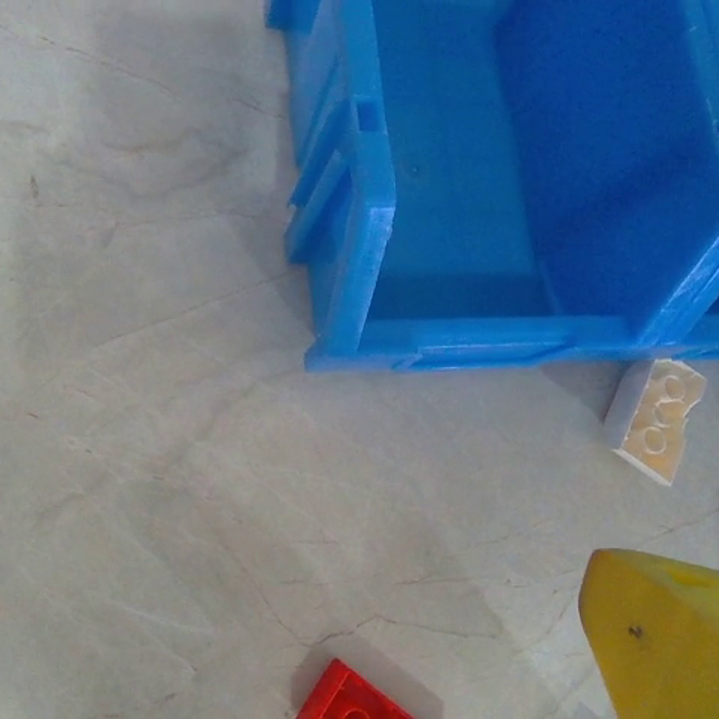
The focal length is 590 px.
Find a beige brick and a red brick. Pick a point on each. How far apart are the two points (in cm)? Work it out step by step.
Beige brick: pixel (658, 420), depth ≈ 29.1 cm
Red brick: pixel (357, 692), depth ≈ 23.6 cm
Offset in the image plane ≈ 18.9 cm
Depth offset = 29.1 - 23.6 = 5.5 cm
Total distance = sqrt(offset in the image plane^2 + depth offset^2) = sqrt(18.9^2 + 5.5^2) = 19.7 cm
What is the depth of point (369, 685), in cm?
23.3
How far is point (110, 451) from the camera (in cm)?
25.5
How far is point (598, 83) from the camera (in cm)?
28.2
